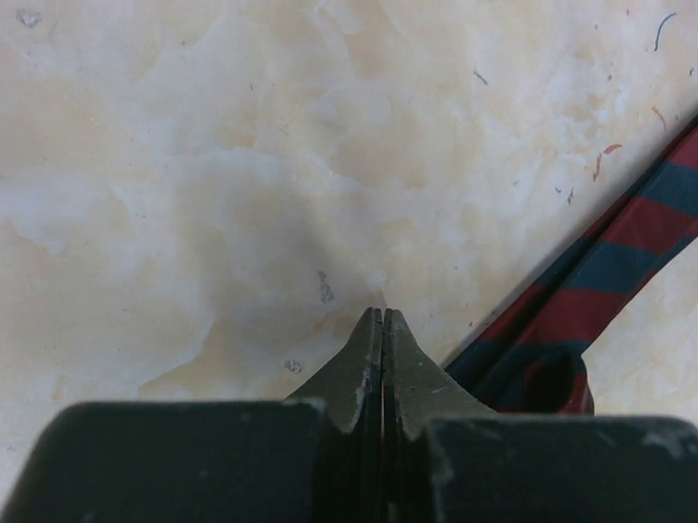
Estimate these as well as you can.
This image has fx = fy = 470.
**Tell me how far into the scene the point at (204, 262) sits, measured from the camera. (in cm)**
roughly 13.3 centimetres

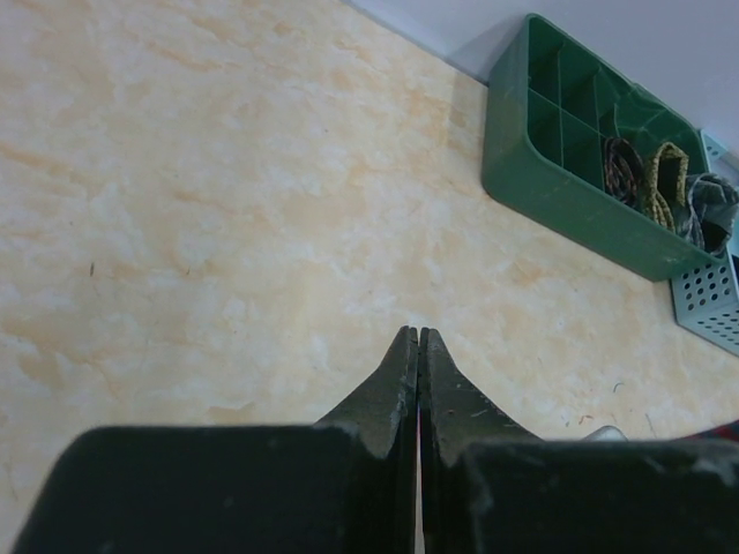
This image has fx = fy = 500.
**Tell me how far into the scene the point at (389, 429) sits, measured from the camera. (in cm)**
roughly 7.6 centimetres

